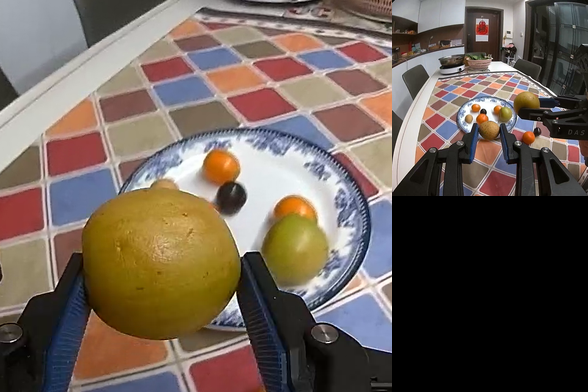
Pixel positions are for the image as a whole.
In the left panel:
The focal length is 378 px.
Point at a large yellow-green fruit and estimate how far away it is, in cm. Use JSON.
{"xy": [160, 263], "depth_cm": 9.5}
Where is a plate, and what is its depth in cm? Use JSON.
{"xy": [349, 192], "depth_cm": 30.2}
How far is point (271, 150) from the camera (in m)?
0.37
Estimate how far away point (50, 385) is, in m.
0.07
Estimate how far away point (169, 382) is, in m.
0.21
